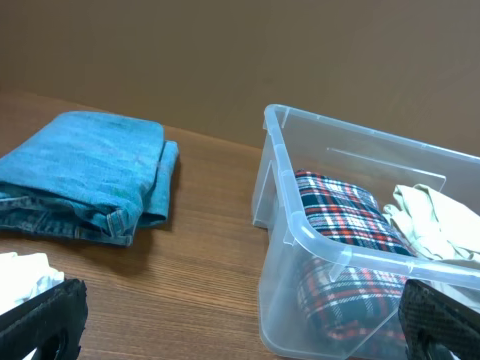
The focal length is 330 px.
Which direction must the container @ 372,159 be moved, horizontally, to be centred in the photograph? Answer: left
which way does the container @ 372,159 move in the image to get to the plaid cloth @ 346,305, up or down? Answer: down
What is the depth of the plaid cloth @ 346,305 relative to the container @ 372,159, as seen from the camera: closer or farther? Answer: closer
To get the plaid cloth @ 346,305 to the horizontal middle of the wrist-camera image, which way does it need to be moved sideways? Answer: left
